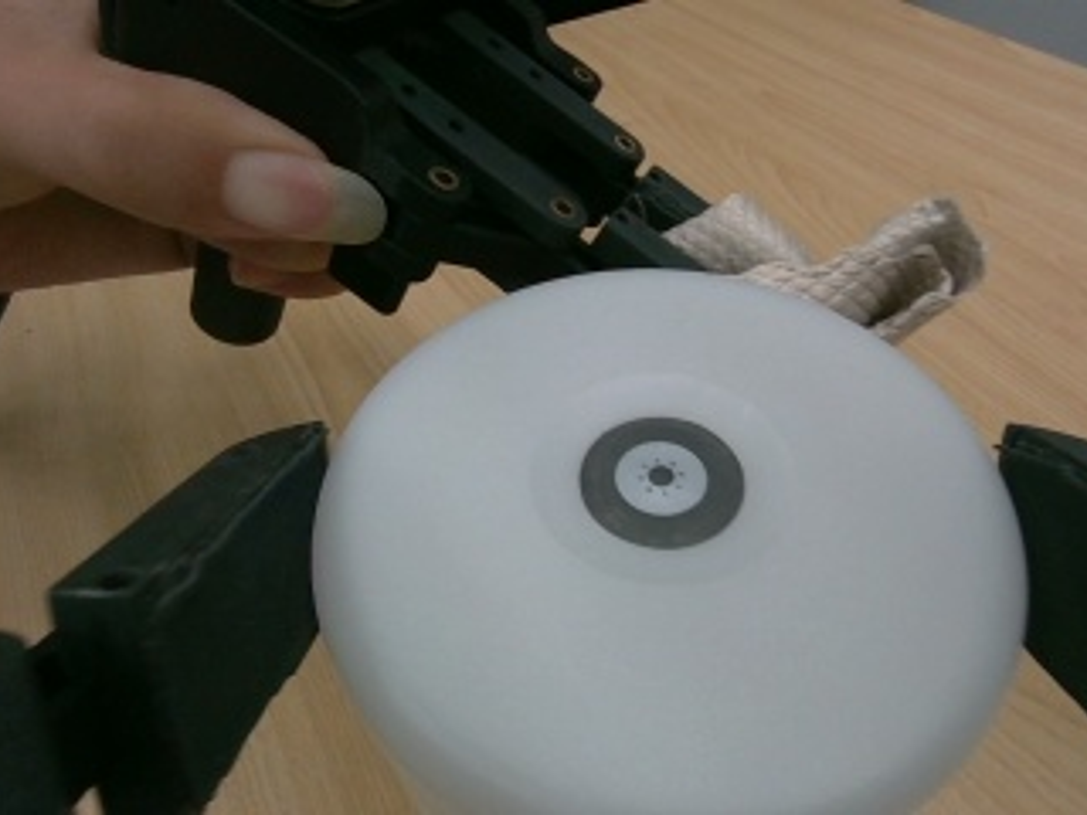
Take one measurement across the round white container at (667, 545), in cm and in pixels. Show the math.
Physical size ≈ 7.5 cm
Opposite edges: (317, 543), (1020, 543)
Apparent size = 1020 − 317 = 703 px
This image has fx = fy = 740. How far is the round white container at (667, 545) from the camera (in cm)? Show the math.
Distance = focal length × physical size ÷ apparent size = 740 × 7.5 ÷ 703 = 7.9 cm
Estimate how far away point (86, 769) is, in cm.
6.0
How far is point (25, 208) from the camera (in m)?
0.16
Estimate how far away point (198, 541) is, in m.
0.07
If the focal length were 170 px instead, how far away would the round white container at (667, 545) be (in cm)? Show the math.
Distance = focal length × physical size ÷ apparent size = 170 × 7.5 ÷ 703 = 1.8 cm
